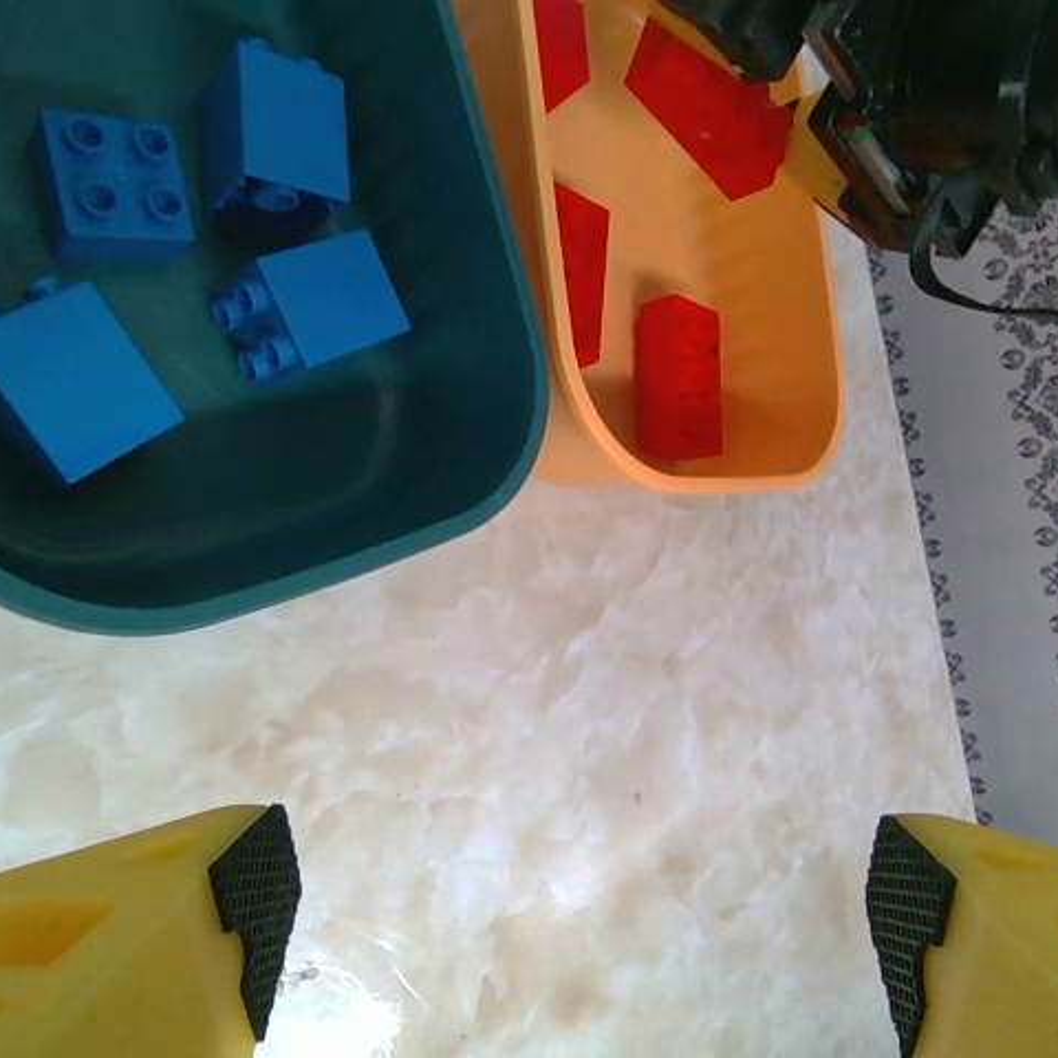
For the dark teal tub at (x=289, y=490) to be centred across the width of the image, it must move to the right.
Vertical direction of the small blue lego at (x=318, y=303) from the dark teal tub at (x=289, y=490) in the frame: up
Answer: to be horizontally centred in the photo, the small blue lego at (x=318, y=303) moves right.
